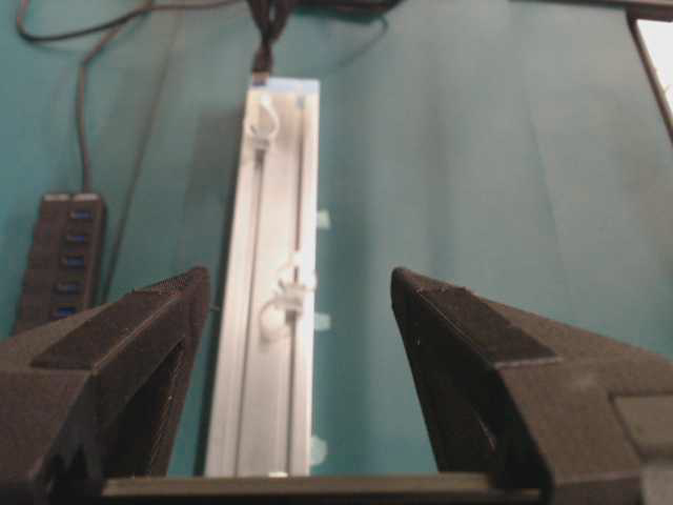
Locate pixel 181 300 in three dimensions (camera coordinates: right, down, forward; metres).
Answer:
(-0.027, 0.010, 0.128)

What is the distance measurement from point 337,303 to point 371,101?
0.709 feet

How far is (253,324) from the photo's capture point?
0.44 metres

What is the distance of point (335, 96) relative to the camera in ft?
1.99

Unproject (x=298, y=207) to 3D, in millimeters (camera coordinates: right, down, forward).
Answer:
(-19, -31, 509)

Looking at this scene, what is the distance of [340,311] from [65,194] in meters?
0.23

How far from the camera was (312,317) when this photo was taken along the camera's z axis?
1.481ft

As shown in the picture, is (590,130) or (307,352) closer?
(307,352)

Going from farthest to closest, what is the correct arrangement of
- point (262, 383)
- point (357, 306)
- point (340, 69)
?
1. point (340, 69)
2. point (357, 306)
3. point (262, 383)

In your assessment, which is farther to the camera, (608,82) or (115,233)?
(608,82)

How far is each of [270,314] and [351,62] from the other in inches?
11.60

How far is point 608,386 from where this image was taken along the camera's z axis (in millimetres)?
83

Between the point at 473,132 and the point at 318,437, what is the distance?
311 millimetres

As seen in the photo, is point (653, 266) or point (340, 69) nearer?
point (653, 266)

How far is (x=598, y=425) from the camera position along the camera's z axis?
0.08 m

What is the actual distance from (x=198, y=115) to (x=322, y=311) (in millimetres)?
221

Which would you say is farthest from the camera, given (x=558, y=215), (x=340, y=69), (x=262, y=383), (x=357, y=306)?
(x=340, y=69)

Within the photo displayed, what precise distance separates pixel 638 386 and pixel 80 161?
527 millimetres

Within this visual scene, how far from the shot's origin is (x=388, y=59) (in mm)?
641

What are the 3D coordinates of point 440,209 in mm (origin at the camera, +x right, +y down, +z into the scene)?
(94, -31, 537)

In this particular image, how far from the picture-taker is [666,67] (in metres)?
0.67

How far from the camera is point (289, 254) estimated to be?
0.48 metres

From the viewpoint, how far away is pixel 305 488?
74 mm
